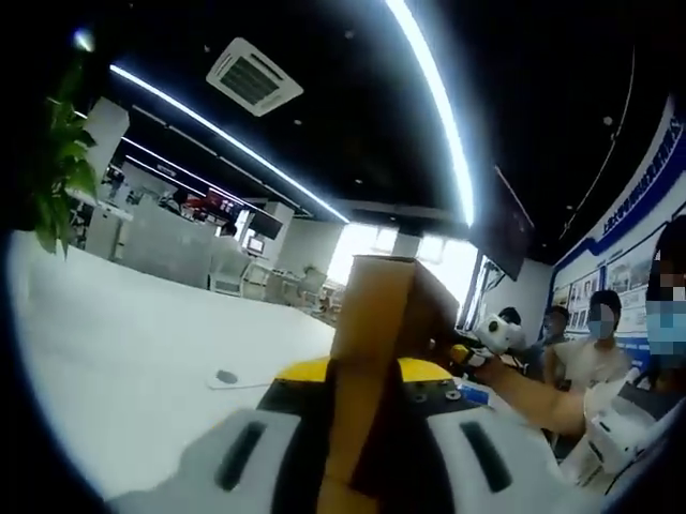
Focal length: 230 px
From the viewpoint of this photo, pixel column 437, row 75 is 1.23 m away.
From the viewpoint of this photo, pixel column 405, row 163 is 2.95 m away.
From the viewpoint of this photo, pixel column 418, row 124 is 2.14 m away.
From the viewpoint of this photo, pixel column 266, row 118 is 2.48 m away.
